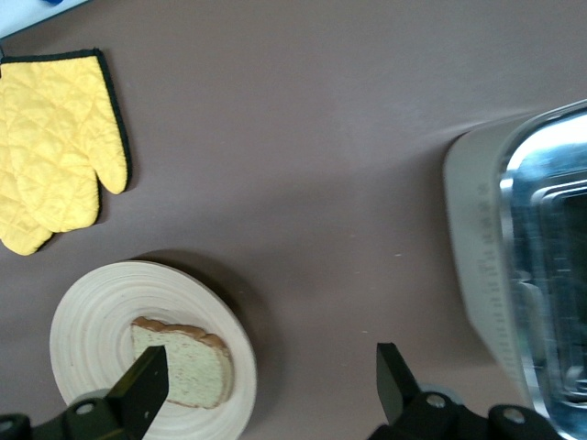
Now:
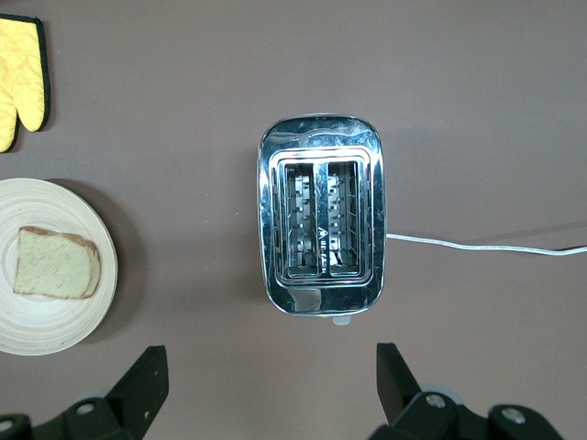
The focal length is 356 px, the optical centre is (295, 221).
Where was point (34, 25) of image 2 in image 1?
[94, 58]
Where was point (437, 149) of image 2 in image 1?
out of view
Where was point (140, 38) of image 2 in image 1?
[226, 40]
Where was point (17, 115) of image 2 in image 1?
[98, 178]
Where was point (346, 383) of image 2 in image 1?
out of view
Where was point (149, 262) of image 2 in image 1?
[288, 335]
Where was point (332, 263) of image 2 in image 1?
out of view
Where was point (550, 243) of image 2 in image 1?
out of view
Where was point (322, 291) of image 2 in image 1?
out of view
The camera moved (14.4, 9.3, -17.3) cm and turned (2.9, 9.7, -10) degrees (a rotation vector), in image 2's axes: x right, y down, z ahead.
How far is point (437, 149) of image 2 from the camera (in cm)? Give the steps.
Same point in image 1: out of view, so can't triangulate
Depth ≈ 59.7 cm
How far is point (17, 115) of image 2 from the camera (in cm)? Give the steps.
Same point in image 1: (98, 178)
Lens distortion: small
Without the rotation = (98, 178) rotated by (-2.9, -9.7, 10) degrees = (23, 149)
Shift in y = 149 - 115 = 34 px
Pixels from centre = 149 - 221 = -72 px
Depth = (focal length × move down - pixels from centre × move ahead) / shift = (356 × 9.3 - (-72) × (-17.3)) / 34 = (3310.8 - 1245.6) / 34 = 2065.2 / 34 = 60.7 cm
